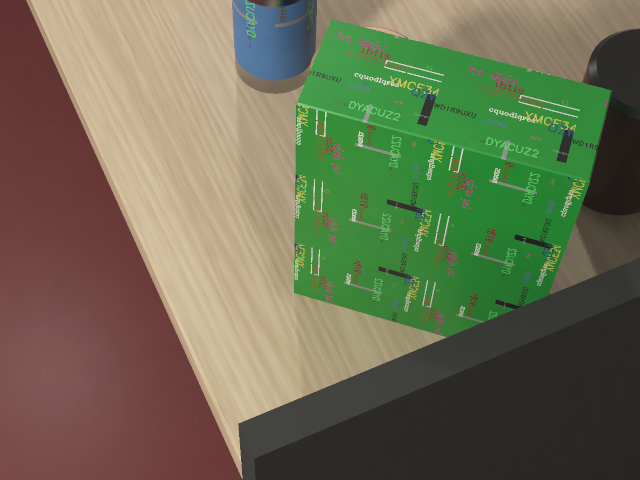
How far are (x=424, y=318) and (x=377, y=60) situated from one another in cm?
19.2

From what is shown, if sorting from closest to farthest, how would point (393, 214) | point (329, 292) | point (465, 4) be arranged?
point (393, 214) → point (329, 292) → point (465, 4)

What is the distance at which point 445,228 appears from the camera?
0.68 metres

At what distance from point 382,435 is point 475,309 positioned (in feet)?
0.41

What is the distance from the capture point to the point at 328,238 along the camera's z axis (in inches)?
28.51

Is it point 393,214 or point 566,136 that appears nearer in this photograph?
point 566,136

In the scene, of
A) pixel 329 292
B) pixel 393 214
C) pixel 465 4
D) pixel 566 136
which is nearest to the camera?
pixel 566 136

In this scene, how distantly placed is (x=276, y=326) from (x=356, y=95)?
202 millimetres

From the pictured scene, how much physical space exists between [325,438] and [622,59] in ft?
1.03

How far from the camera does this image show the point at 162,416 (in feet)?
4.84

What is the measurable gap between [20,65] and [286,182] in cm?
102.4

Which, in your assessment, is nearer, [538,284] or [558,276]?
[538,284]

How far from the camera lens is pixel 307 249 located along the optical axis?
74.2 cm

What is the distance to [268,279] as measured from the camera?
79.8 centimetres

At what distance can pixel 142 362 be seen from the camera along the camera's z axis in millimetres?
1514

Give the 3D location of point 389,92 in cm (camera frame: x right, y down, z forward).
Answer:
(3.6, -7.5, 63.2)

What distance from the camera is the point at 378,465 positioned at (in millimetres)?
685

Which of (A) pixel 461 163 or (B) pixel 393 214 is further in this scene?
(B) pixel 393 214

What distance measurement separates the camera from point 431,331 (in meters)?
0.78

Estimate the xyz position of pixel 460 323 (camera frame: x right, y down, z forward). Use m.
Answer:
(0.086, 0.051, 0.758)

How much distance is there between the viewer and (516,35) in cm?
91.3

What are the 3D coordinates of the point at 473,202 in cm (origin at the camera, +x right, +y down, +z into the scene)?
(8.1, -2.0, 65.0)
